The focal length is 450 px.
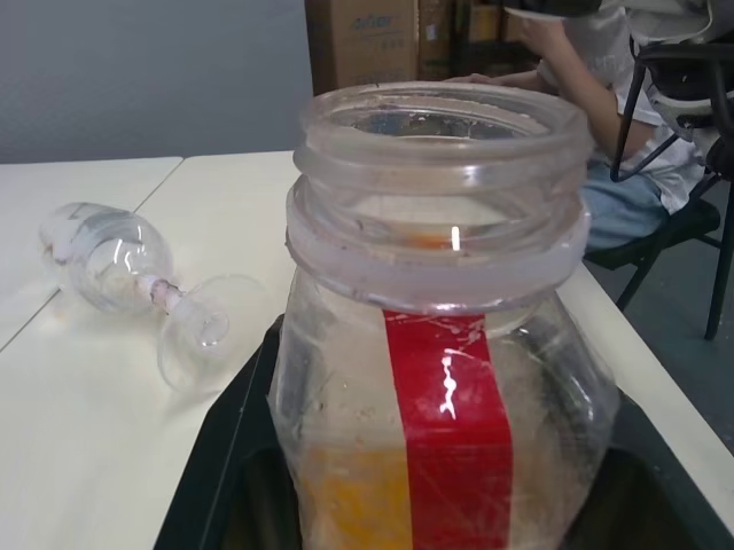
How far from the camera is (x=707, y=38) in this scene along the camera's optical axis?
0.210m

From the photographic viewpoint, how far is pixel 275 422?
65mm

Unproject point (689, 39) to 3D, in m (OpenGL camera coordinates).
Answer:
(0.154, 0.113, -0.214)

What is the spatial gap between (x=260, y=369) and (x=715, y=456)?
0.244 meters

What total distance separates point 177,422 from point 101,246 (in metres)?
0.124

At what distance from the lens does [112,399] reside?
25.2 cm

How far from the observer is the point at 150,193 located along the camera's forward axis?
1.648 ft

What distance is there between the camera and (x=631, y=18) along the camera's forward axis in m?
0.233

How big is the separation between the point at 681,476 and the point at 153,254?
30.0 cm

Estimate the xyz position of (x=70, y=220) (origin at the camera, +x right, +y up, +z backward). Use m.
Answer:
(-0.191, 0.036, -0.288)

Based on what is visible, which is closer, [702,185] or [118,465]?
[118,465]

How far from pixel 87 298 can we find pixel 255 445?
275 millimetres

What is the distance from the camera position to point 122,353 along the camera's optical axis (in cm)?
28.1

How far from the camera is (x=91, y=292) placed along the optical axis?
0.920 ft

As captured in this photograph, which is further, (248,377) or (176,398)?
(176,398)

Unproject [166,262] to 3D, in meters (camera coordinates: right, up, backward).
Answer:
(-0.138, 0.009, -0.309)

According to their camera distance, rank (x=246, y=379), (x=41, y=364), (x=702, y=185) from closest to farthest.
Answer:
(x=246, y=379)
(x=41, y=364)
(x=702, y=185)

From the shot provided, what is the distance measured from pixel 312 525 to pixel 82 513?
0.623 ft

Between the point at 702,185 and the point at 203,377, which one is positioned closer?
the point at 203,377

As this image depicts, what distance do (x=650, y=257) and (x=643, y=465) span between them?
3.880 ft

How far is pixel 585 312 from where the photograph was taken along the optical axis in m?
0.305

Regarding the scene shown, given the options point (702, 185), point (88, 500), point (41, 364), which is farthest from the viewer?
point (702, 185)

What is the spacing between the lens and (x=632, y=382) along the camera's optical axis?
0.255 meters
